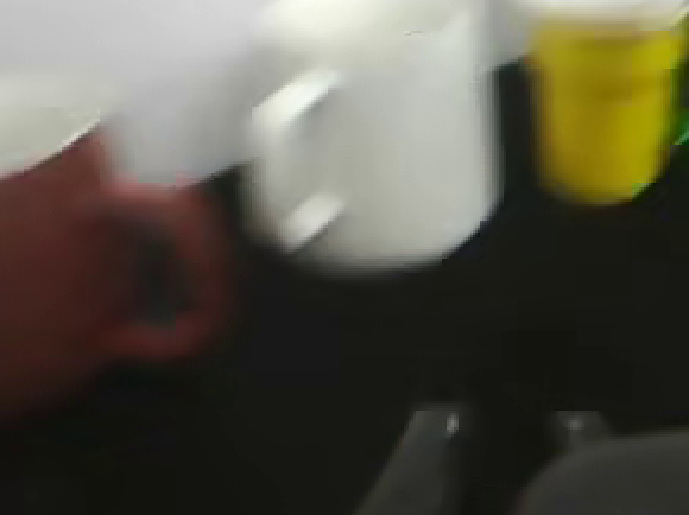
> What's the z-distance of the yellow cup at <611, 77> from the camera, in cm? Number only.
45.8
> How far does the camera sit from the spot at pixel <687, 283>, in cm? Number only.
41.4
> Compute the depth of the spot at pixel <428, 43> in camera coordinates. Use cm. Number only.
41.7
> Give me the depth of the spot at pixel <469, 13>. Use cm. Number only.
44.5
